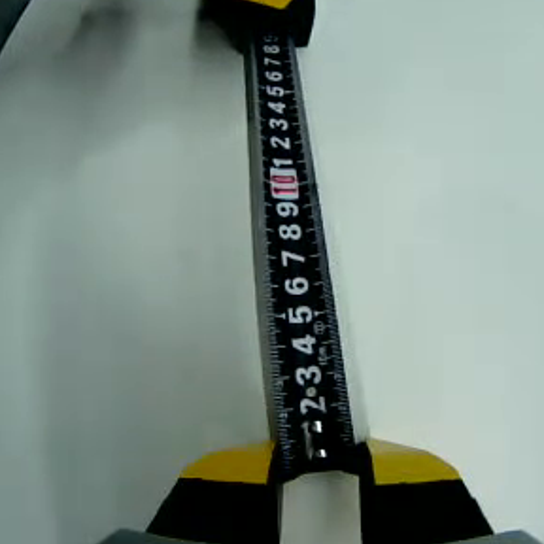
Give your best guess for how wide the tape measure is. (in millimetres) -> Close to 23 millimeters.
